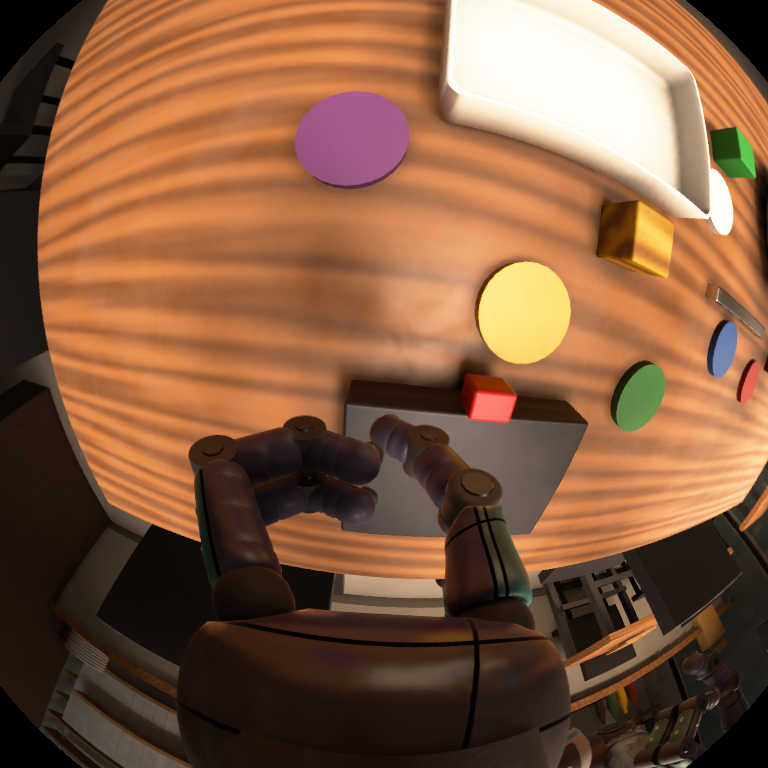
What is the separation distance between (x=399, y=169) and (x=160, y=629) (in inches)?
27.38

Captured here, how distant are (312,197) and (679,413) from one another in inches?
13.16

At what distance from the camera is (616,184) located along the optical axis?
0.357 ft

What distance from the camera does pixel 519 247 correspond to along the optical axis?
0.133 metres

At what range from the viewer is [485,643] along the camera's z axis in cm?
2.4

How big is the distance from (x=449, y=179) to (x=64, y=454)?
263.9 centimetres

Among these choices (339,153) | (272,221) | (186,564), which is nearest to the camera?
(339,153)

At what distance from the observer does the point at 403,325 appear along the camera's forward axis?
15.3 cm

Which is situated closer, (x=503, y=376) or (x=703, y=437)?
(x=503, y=376)

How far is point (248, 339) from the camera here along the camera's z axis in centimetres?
15.7

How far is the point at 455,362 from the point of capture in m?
0.161

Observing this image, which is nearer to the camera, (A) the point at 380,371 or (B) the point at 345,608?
(A) the point at 380,371

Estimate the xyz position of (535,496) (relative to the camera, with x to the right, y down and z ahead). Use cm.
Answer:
(9.9, 7.3, 16.4)

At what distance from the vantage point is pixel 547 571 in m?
0.797

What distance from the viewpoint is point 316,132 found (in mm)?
104

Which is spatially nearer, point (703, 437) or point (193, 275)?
point (193, 275)

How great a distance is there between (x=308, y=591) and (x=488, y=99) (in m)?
0.653

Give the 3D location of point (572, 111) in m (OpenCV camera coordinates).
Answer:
(0.108, -0.156, 0.090)

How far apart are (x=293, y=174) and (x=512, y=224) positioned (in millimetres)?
116

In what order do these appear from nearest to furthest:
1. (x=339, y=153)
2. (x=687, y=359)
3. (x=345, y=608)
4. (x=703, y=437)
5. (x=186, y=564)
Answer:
(x=339, y=153)
(x=687, y=359)
(x=703, y=437)
(x=186, y=564)
(x=345, y=608)

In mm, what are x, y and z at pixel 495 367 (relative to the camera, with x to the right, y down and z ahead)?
(64, -9, 161)

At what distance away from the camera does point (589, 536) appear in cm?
23.6

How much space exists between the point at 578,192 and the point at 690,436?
0.899 feet
